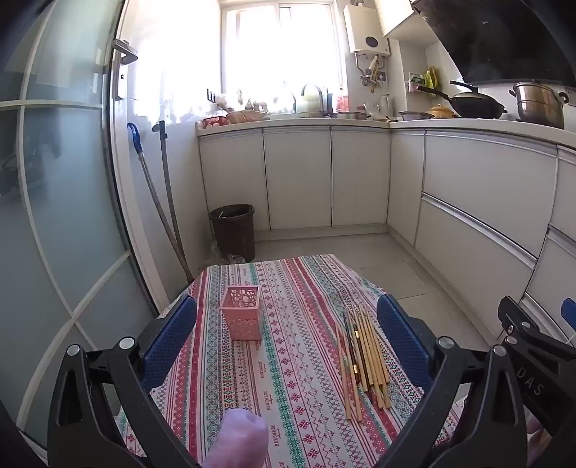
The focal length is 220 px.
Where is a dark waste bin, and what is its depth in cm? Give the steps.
Pixel: (233, 221)
Endpoints: (214, 233), (253, 232)
Apparent size = √((253 - 214)² + (233 - 232)²) = 39 px
Actual size ≈ 21.6 cm
Distance = focal length · actual size / apparent size = 220 · 21.6 / 39 = 121.8 cm
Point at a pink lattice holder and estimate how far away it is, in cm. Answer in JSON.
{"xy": [243, 322], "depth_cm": 41.4}
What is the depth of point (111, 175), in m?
0.379
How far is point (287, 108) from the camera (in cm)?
164.1
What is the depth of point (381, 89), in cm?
149.6
